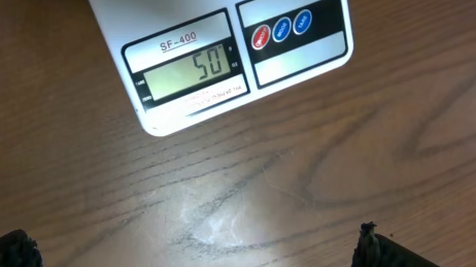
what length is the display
5.1 centimetres
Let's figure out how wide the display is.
1.8 centimetres
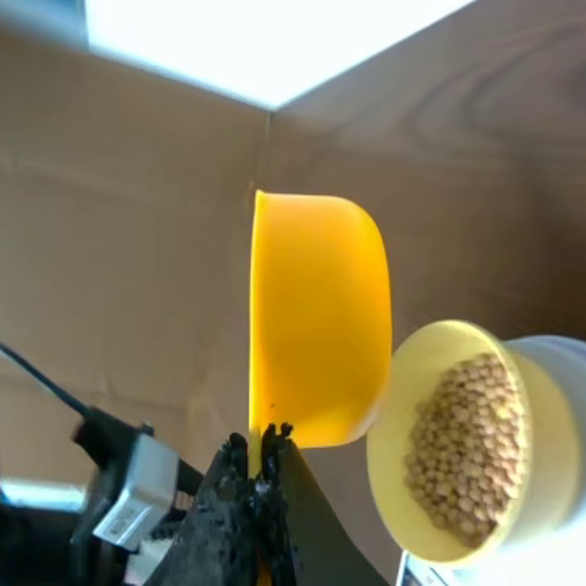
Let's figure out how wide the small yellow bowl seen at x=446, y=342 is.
11.1 centimetres
